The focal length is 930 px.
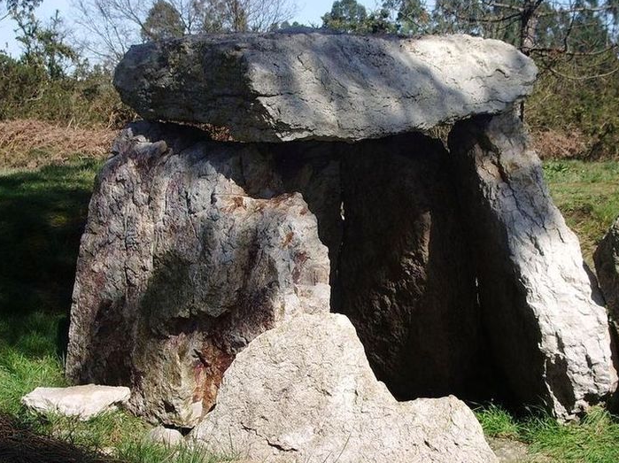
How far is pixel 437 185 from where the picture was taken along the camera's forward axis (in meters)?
6.31

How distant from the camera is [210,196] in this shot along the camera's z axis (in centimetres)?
520

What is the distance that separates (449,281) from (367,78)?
1858 millimetres

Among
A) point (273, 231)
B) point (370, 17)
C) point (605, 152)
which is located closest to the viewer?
point (273, 231)

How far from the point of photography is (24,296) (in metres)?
6.63

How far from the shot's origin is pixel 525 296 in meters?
5.31

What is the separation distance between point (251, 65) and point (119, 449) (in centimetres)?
201

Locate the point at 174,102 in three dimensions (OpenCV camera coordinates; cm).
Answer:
(-77, -74, 539)

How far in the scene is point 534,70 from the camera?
5.69 meters

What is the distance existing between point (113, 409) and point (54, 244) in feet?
7.89

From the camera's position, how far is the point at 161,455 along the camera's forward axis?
13.5 ft

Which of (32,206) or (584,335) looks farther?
(32,206)

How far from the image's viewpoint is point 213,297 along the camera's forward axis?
5047 millimetres

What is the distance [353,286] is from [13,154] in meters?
6.74

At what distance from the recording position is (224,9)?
22.9 m

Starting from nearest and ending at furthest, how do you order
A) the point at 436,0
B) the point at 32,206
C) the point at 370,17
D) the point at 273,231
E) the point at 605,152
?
1. the point at 273,231
2. the point at 32,206
3. the point at 436,0
4. the point at 605,152
5. the point at 370,17

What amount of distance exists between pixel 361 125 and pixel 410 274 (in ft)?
5.72

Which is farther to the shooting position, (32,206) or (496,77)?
(32,206)

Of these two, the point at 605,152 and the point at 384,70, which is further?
the point at 605,152

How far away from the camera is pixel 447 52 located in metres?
5.56

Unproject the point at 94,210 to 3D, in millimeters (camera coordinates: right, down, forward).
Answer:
(-1281, -126, 5593)

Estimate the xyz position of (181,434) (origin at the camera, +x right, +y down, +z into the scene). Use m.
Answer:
(-0.68, 1.08, 4.98)

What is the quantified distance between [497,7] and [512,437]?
5290mm
